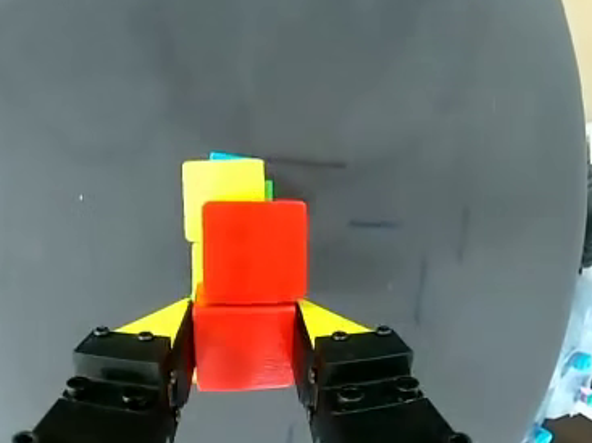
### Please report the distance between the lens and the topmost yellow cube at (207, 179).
12.6 cm

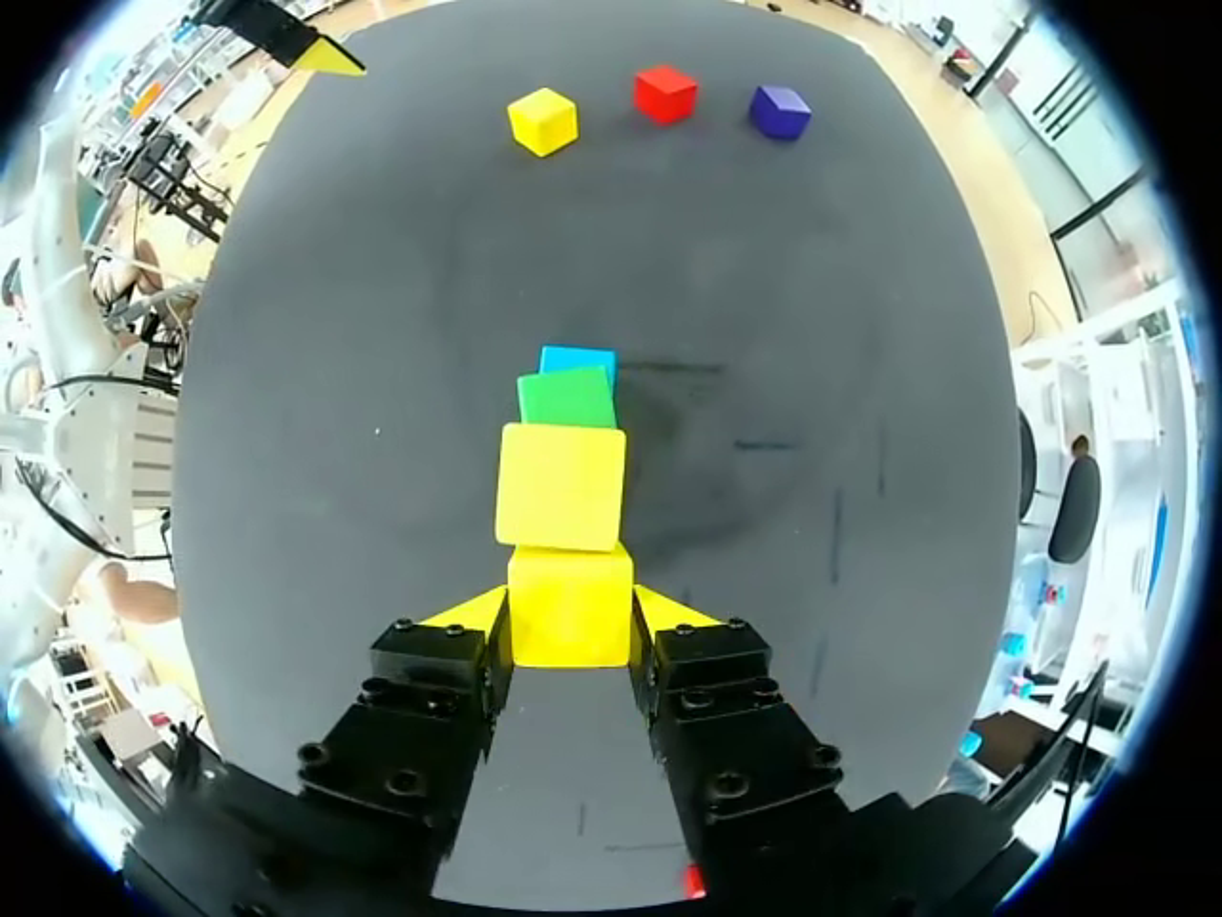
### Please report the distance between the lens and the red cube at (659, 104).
18.8 cm

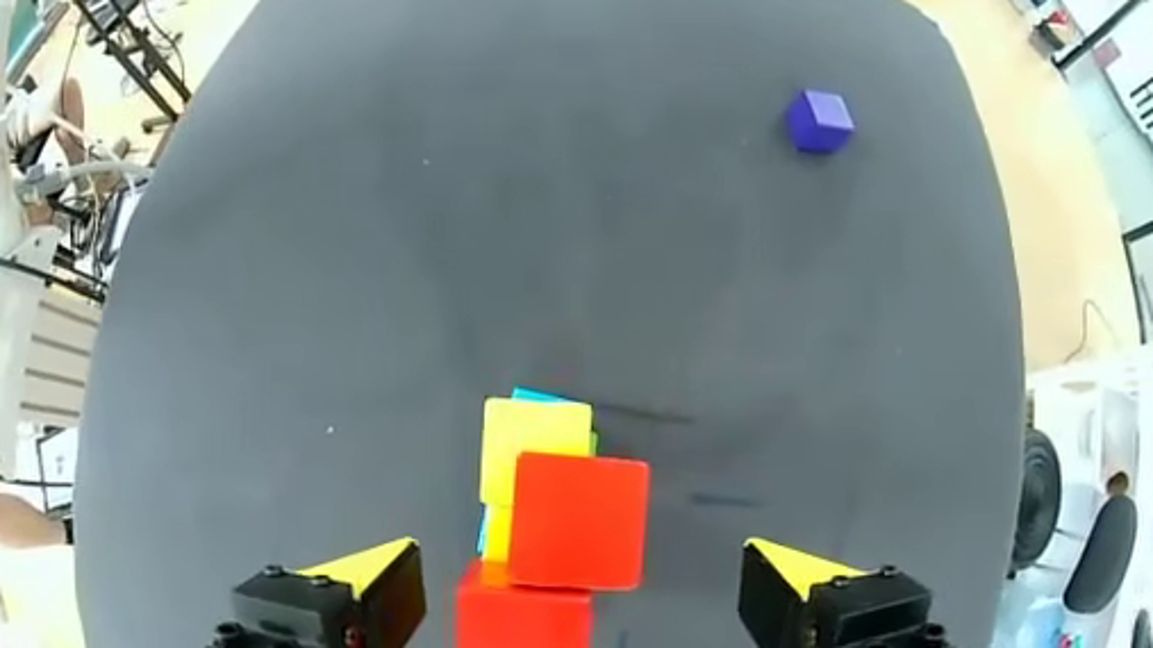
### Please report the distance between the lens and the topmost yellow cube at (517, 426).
13.4 cm

